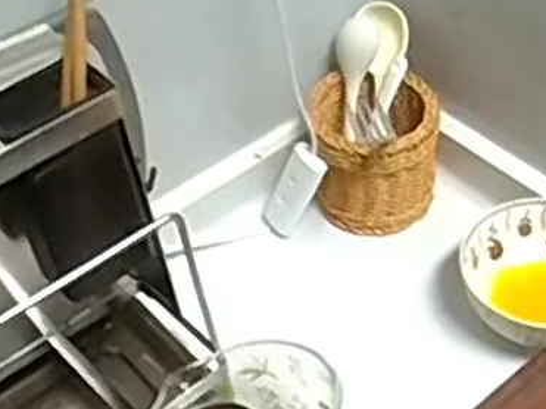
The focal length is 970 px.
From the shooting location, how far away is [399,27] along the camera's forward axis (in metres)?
0.733

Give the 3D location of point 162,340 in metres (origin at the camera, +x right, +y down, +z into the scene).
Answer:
(-0.076, 0.095, 0.680)

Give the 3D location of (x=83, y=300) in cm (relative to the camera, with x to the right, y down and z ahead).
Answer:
(-13.5, 7.0, 70.7)

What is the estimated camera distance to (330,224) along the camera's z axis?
778 millimetres

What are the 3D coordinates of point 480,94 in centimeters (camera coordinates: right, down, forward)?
(17.5, -9.2, 80.4)

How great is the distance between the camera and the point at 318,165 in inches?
28.35

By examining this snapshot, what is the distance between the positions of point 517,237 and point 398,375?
0.138 metres

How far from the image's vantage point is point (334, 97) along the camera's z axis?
751mm

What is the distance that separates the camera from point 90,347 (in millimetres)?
700

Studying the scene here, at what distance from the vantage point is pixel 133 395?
2.181 feet

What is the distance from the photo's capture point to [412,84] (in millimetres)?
740

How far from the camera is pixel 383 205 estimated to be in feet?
2.380

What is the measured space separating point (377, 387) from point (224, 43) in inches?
11.28

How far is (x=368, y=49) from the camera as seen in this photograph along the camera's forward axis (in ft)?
2.430
